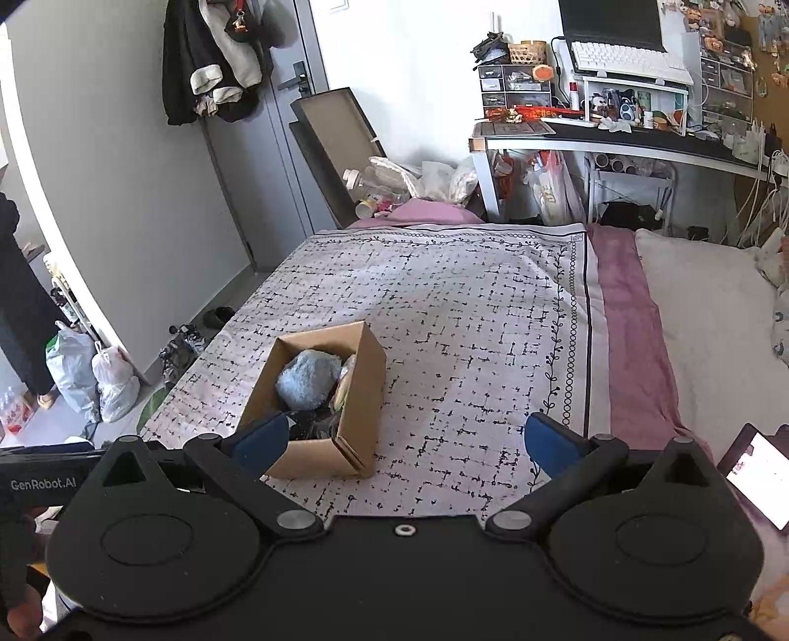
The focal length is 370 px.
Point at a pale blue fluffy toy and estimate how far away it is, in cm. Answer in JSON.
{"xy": [306, 379], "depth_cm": 48.0}
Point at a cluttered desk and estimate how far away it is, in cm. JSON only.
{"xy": [616, 135], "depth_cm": 71.6}
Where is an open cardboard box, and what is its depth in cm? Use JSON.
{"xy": [359, 389], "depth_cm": 43.5}
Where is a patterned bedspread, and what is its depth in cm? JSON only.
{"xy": [444, 306], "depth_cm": 64.9}
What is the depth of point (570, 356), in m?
0.52
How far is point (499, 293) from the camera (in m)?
0.65
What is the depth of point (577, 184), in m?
1.11
